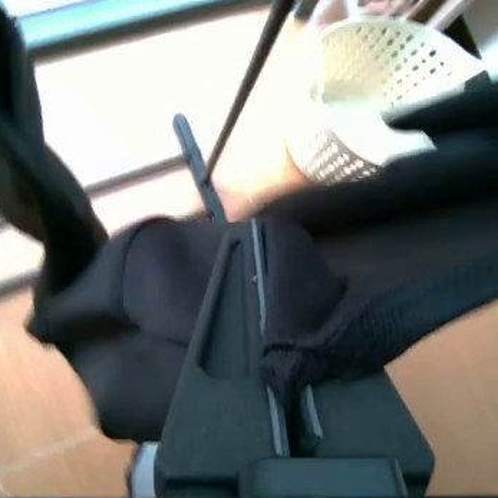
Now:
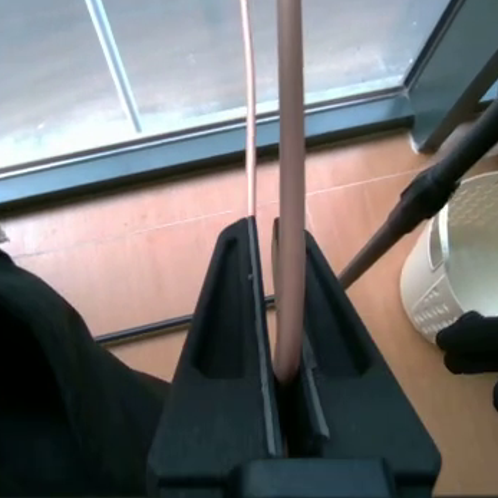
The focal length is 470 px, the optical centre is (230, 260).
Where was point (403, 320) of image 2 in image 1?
[296, 174]
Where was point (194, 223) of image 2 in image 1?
[92, 98]
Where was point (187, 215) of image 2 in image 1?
[84, 91]
